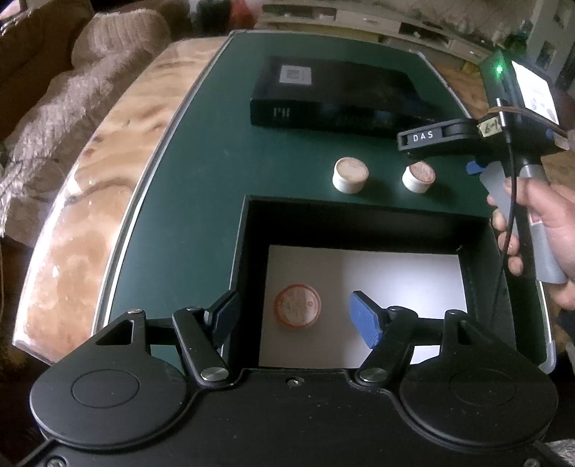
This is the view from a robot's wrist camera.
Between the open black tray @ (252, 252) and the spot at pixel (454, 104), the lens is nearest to the open black tray @ (252, 252).
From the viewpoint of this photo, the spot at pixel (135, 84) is 460 millimeters away.
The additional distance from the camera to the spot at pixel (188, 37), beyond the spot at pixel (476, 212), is 767 millimeters.
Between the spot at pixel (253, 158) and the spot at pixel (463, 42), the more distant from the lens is the spot at pixel (463, 42).
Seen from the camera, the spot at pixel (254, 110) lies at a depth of 333 millimeters.
